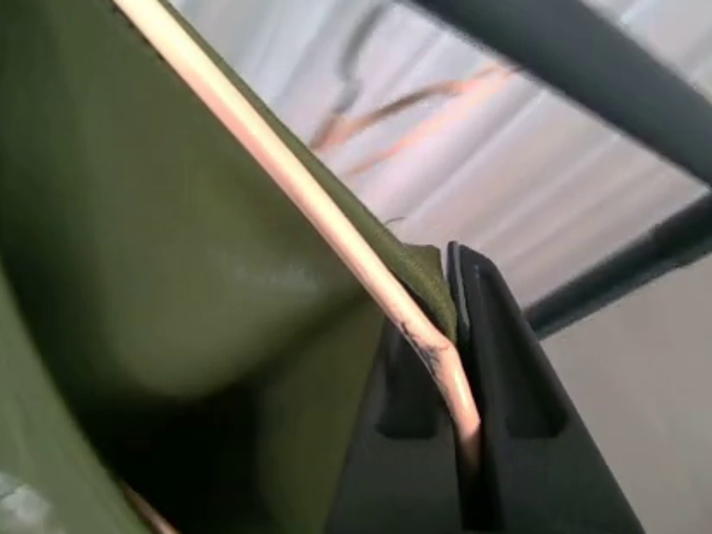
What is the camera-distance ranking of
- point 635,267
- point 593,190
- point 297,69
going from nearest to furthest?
point 635,267, point 297,69, point 593,190

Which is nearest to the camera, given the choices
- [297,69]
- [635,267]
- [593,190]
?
[635,267]

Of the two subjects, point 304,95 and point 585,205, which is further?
point 585,205

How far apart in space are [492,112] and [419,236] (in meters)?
0.38

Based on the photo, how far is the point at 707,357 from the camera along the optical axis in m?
1.14

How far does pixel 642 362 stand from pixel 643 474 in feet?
0.82

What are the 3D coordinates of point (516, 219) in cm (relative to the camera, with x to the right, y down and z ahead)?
(38.3, -11.4, 131.4)

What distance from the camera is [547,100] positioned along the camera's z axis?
0.99m

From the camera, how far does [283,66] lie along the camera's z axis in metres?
0.91

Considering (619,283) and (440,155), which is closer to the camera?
(619,283)

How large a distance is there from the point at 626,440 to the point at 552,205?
57.0cm

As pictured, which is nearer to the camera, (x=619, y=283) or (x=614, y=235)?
(x=619, y=283)

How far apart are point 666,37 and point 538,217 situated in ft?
1.67

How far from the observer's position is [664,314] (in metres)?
1.23

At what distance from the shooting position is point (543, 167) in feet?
3.81

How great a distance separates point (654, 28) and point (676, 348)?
27.27 inches

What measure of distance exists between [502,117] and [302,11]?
0.42m

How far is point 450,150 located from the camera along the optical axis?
1113mm

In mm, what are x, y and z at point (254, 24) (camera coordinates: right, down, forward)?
(-150, -358, 837)

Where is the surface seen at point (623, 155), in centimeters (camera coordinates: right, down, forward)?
(57.1, -23.9, 115.5)

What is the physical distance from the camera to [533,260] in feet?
4.98

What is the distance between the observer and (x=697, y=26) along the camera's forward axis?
0.88 meters

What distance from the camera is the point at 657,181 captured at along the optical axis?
1263 millimetres
